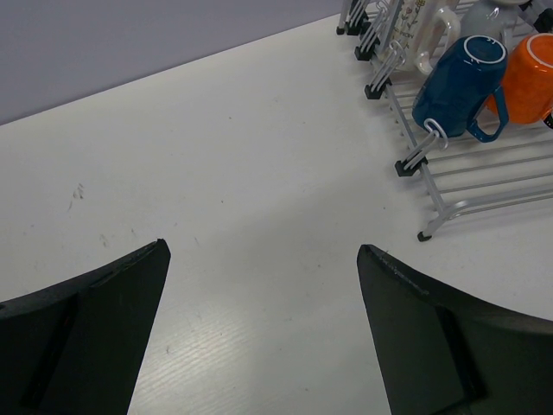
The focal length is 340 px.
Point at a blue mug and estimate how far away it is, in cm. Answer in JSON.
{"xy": [467, 75], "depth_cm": 38.7}
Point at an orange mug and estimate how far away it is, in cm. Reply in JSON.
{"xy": [527, 82], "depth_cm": 43.0}
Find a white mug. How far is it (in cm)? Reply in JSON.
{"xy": [417, 30], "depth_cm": 46.0}
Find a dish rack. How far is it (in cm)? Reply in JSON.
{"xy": [471, 176], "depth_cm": 49.6}
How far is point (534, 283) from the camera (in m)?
0.429
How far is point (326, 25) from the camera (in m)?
0.637
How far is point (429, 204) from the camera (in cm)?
47.5
